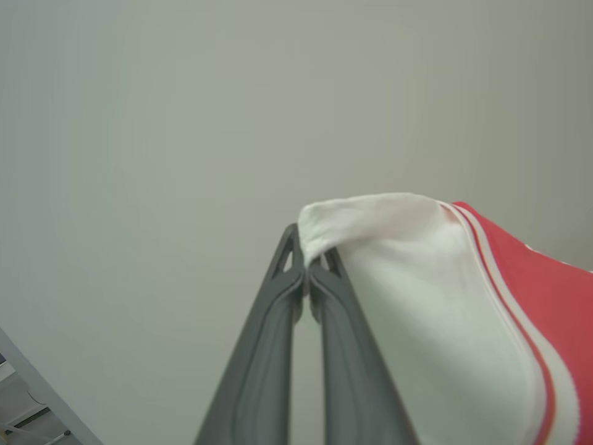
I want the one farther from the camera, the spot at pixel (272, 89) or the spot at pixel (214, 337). spot at pixel (214, 337)
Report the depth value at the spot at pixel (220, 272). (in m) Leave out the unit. 0.448
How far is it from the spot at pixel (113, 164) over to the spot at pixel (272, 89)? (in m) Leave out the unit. 0.244
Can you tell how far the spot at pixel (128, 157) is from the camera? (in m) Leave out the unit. 0.408
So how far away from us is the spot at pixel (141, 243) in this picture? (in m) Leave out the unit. 0.429
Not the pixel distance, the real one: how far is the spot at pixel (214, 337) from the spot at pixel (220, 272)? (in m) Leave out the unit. 0.106
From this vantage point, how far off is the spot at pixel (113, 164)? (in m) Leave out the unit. 0.408
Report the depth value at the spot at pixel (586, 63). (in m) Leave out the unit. 0.423
